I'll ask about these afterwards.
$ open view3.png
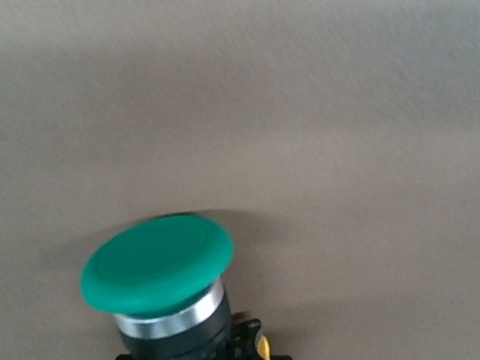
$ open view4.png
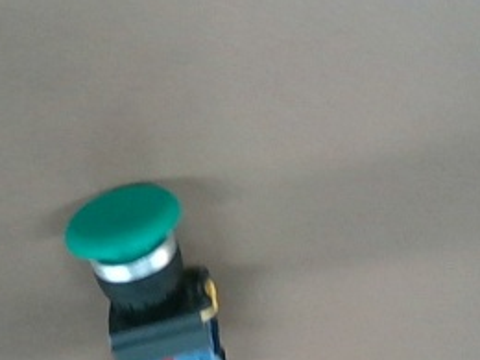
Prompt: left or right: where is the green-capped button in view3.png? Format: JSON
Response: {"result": "left"}

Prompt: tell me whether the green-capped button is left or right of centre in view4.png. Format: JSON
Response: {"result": "left"}

